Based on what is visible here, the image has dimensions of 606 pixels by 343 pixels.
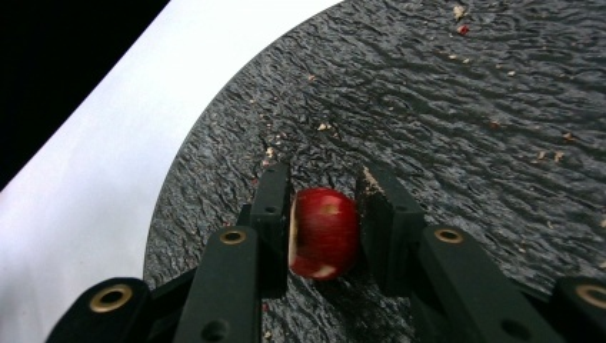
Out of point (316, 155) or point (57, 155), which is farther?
point (57, 155)

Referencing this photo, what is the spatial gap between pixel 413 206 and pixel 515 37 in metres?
0.087

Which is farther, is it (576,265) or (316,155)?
(316,155)

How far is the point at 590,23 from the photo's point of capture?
98 mm

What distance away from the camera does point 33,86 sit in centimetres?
67.4

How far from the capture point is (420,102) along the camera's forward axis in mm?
128

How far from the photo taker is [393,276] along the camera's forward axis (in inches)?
2.98

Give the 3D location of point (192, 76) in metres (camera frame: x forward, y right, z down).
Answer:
(0.276, -0.098, -0.084)

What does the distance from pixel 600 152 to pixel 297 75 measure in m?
0.130

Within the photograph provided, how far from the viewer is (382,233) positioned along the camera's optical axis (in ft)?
0.256

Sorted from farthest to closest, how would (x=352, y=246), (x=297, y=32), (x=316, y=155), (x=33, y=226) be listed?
(x=33, y=226)
(x=297, y=32)
(x=316, y=155)
(x=352, y=246)

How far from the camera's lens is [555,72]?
10.0 centimetres

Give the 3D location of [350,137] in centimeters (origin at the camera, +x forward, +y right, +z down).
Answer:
(14.0, 2.2, -1.5)

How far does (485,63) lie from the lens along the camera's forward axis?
11.8 centimetres

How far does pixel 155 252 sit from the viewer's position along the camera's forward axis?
0.493 ft

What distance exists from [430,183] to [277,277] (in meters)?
0.067

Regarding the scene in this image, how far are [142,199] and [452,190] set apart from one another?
7.90 inches
